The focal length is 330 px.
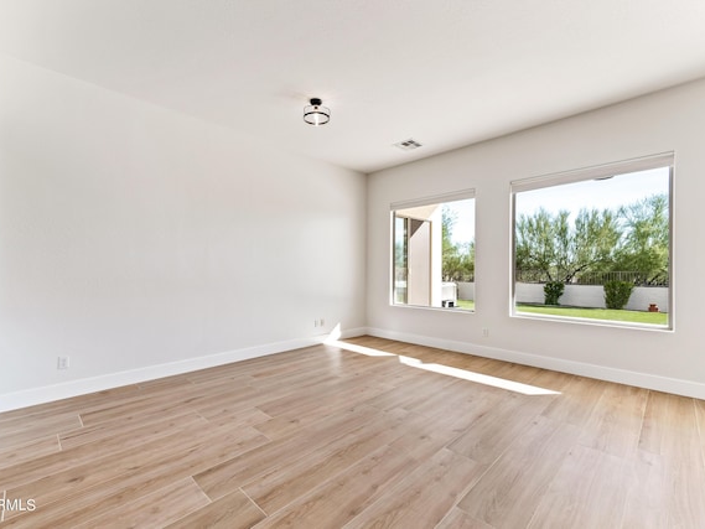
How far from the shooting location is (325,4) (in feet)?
7.16

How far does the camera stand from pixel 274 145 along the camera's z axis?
4.54 meters

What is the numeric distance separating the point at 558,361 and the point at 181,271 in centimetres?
436

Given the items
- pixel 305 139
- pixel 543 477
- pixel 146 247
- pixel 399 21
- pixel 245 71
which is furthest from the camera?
pixel 305 139

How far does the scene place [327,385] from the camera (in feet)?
11.0

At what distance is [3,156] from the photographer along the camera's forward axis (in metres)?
2.63

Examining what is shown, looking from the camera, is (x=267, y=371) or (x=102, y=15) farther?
(x=267, y=371)

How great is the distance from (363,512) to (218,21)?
3137 millimetres

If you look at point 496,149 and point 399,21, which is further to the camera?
point 496,149

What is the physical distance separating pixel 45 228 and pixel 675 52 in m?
5.39

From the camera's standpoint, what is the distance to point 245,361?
417 cm

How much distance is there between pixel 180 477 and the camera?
1842 millimetres

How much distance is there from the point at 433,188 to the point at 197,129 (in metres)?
3.28

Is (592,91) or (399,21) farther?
(592,91)

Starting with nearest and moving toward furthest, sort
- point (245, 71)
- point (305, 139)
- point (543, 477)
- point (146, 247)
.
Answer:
point (543, 477), point (245, 71), point (146, 247), point (305, 139)

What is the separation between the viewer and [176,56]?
2.68 meters

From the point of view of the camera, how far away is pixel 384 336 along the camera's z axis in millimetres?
5690

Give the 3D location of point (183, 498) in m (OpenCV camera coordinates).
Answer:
(-0.86, 1.19, 1.67)

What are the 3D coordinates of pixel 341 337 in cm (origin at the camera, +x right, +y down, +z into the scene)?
(-20, 122, 554)

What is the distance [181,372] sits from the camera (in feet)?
11.9

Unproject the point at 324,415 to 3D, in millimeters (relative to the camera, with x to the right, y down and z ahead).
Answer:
(-234, 1212, 2670)

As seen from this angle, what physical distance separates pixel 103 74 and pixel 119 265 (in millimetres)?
1737

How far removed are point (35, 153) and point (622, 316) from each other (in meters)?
5.82
